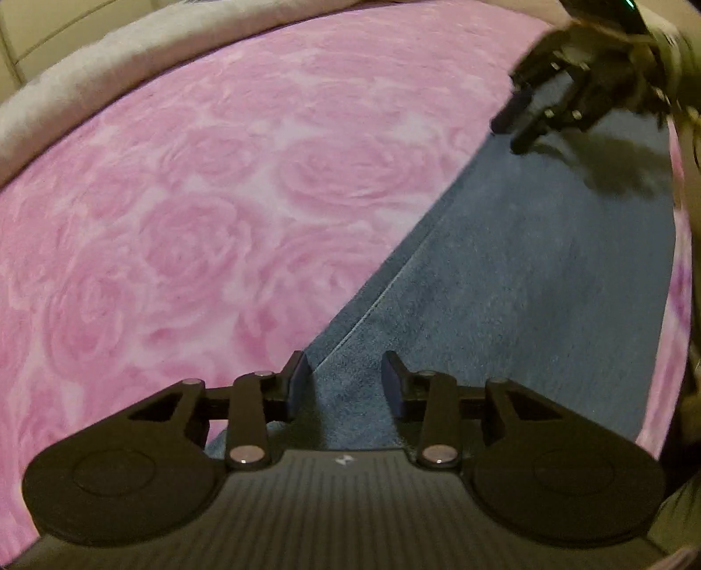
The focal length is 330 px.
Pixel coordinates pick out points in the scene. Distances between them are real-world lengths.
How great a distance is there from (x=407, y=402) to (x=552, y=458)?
0.170 ft

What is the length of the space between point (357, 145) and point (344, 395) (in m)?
0.19

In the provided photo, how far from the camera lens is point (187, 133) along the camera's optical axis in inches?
10.69

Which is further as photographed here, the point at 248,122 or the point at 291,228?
the point at 248,122

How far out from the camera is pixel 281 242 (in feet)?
0.62

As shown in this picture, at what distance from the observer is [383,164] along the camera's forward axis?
0.23m

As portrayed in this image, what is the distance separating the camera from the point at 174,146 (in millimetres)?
261

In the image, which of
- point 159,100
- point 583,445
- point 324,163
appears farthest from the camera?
point 159,100

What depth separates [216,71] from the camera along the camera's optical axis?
14.20 inches

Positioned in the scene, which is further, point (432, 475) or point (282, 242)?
point (282, 242)

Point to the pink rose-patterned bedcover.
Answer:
(196,197)

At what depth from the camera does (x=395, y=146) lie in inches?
9.42

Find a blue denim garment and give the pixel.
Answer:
(527, 272)

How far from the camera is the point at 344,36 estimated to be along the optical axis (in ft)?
1.34

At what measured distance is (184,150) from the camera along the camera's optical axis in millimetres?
254

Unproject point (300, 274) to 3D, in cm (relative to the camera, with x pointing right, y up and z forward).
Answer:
(-2.7, 0.6, 17.7)

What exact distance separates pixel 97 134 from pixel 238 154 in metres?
0.27

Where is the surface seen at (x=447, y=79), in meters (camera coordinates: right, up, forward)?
(0.112, 0.236, 0.314)

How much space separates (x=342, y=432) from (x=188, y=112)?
1.152ft
